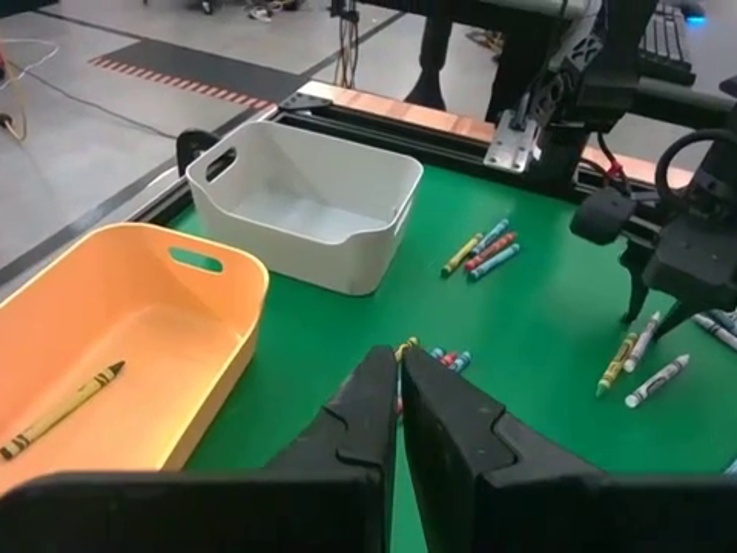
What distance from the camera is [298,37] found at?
11.818 feet

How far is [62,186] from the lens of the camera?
6.564 ft

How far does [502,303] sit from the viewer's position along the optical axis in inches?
18.41

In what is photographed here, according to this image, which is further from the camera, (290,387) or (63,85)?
(63,85)

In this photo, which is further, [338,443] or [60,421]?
[60,421]

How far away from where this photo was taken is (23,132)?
2.282 metres

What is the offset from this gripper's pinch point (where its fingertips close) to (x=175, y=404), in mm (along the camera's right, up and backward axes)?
(-144, -71, -238)

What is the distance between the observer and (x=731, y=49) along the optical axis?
964 mm

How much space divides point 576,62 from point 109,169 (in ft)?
6.863

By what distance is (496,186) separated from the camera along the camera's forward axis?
24.61 inches

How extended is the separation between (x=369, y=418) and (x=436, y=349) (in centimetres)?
34.5

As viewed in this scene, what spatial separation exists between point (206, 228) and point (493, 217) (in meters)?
0.316

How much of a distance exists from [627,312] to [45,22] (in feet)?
13.973

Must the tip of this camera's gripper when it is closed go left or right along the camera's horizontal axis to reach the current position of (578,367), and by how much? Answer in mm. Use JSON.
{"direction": "right", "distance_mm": 167}

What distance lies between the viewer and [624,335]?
0.452m

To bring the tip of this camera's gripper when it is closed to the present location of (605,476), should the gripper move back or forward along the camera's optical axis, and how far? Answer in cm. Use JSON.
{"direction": "back", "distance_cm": 7.3}

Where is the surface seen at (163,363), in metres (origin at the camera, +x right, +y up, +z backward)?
(-0.156, -0.066, -0.372)

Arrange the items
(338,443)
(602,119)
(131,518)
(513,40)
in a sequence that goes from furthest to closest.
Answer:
(513,40)
(602,119)
(338,443)
(131,518)

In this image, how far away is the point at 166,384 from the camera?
359 millimetres

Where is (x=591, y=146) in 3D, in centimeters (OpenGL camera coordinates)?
(31.6, 18.4, -71.3)

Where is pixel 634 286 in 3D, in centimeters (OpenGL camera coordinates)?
(23.1, -0.9, -43.7)

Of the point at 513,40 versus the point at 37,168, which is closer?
the point at 513,40

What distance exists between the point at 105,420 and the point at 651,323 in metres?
0.464

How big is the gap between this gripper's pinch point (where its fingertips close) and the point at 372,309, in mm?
336

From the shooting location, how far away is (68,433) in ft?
1.056

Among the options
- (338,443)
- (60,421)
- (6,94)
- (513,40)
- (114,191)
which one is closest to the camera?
(338,443)

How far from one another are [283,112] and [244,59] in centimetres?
285.0
